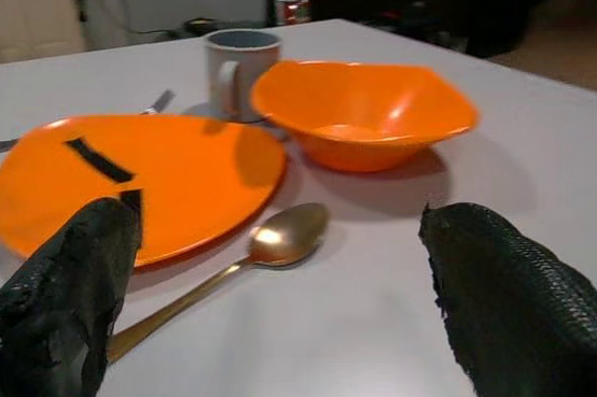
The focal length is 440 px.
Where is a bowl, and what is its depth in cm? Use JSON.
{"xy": [361, 117], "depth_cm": 43.9}
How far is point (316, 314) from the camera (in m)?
0.252
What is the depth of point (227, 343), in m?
0.236
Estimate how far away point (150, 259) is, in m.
0.265
